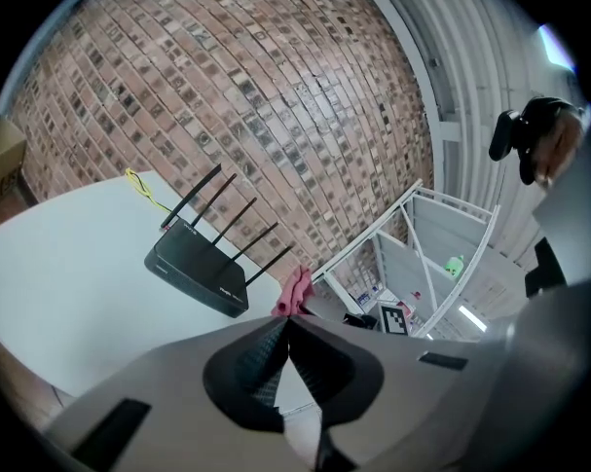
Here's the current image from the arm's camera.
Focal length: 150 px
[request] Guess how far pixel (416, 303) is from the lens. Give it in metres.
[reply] 0.713
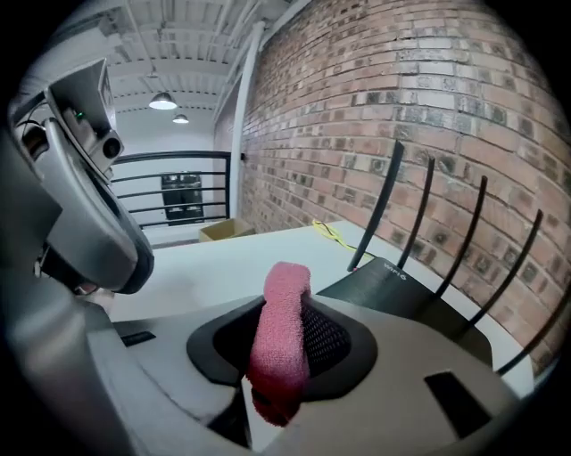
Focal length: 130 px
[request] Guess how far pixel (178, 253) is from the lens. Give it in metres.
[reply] 0.198
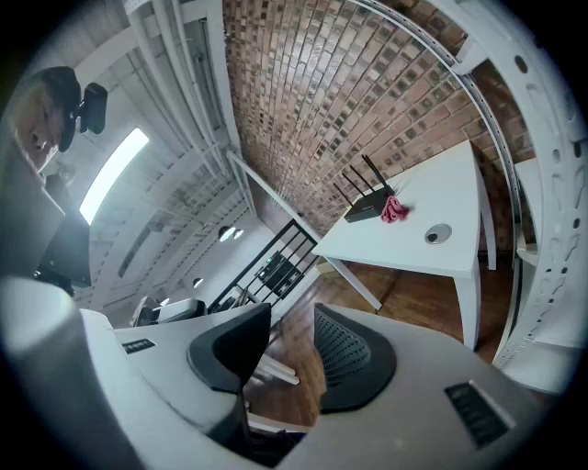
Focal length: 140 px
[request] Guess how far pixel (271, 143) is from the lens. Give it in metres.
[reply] 1.338
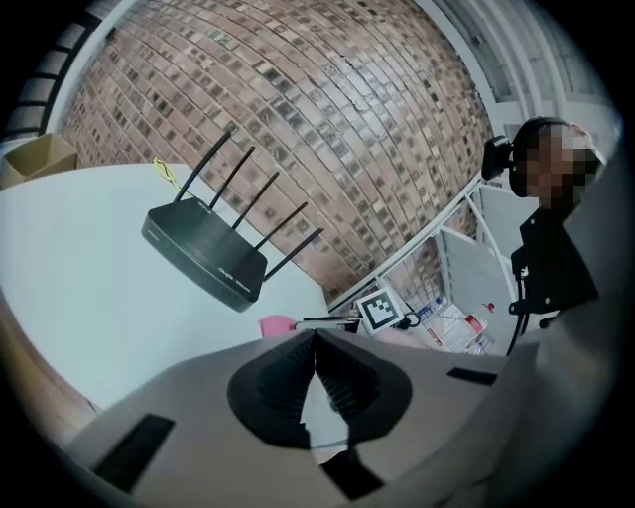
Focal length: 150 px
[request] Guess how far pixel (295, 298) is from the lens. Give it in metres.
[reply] 0.482
